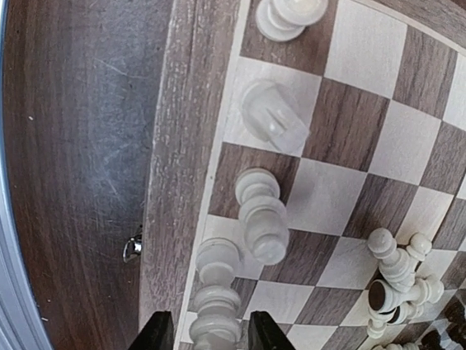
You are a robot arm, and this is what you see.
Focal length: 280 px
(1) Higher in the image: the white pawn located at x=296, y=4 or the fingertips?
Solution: the white pawn located at x=296, y=4
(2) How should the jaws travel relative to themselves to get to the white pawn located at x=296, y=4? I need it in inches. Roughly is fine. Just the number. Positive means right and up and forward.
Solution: (1, 4, 0)
